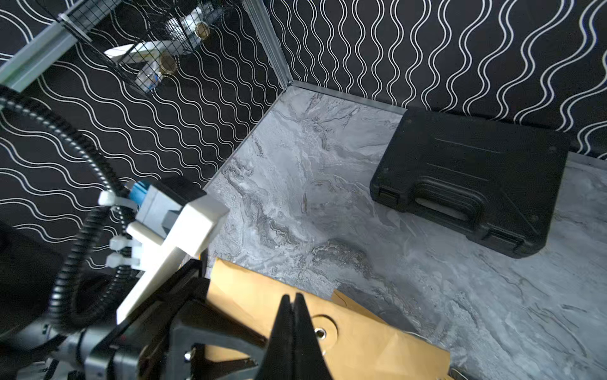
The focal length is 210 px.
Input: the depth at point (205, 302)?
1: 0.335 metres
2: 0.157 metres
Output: 2
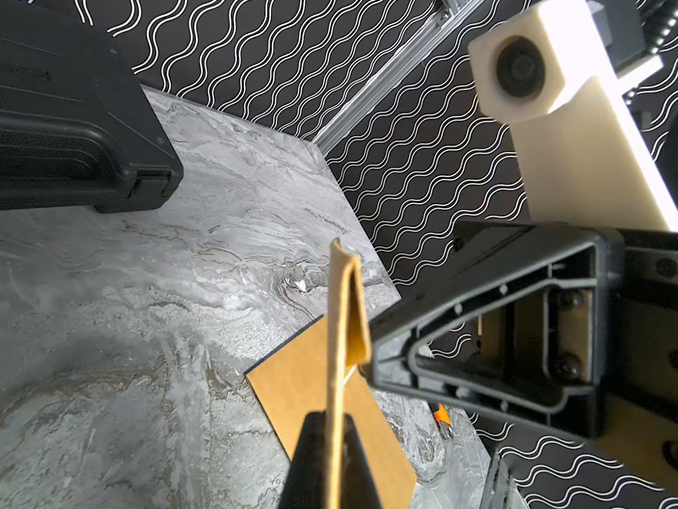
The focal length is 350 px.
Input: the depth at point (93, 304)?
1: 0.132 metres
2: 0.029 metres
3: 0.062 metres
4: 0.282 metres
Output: 4
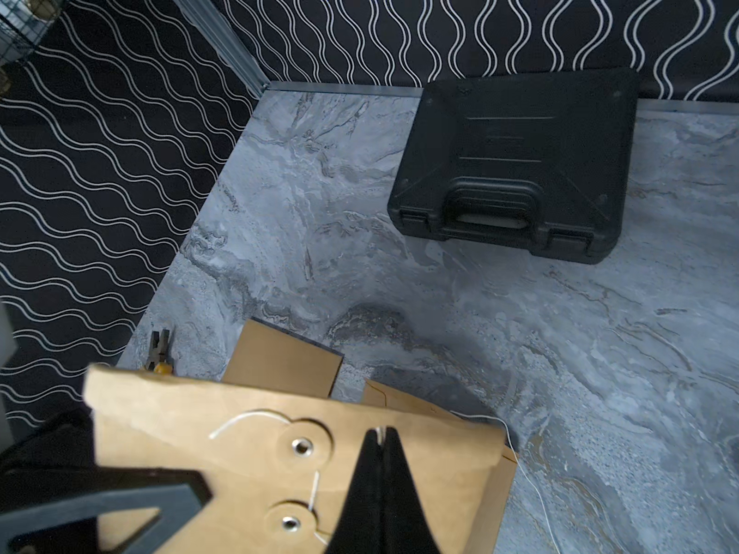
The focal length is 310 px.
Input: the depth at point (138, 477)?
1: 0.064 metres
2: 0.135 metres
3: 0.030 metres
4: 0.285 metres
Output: 2
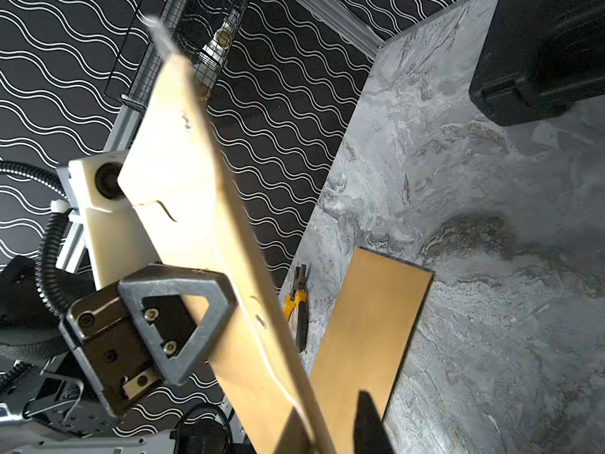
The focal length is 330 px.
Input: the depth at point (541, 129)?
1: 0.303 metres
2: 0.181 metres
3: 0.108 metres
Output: 1
